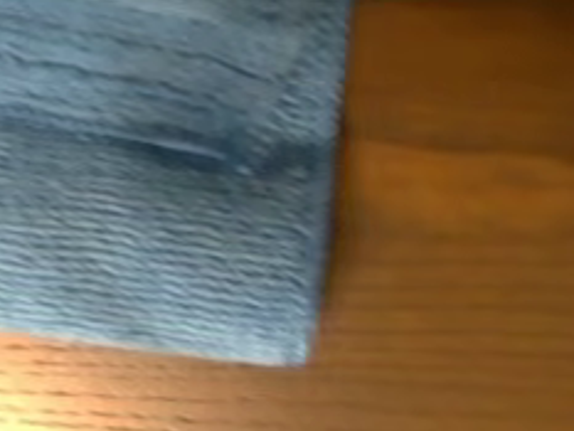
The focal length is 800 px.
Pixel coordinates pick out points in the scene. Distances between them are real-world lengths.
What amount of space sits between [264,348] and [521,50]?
0.079 m

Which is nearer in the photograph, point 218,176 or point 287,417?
point 218,176

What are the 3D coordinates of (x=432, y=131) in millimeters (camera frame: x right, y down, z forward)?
(29, -17, 170)

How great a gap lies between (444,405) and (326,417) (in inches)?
1.01

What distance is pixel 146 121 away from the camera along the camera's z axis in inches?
6.24

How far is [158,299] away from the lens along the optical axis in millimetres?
155

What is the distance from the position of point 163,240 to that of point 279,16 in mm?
49

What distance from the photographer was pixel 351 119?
16.9cm

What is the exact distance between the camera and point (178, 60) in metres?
0.157

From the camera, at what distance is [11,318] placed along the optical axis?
0.509 feet

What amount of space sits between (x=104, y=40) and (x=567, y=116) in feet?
0.311

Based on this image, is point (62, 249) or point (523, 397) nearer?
point (62, 249)

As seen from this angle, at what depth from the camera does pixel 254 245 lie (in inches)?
6.22

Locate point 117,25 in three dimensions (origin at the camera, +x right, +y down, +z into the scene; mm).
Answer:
(-34, -38, 155)

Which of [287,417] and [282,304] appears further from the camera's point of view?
[287,417]

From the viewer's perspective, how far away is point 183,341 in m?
0.158

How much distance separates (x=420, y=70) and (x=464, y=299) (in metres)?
0.049

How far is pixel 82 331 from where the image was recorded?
156 millimetres

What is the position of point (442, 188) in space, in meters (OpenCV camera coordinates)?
(0.031, -0.006, 0.172)

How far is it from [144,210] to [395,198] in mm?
53

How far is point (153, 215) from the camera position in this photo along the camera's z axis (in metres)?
0.158
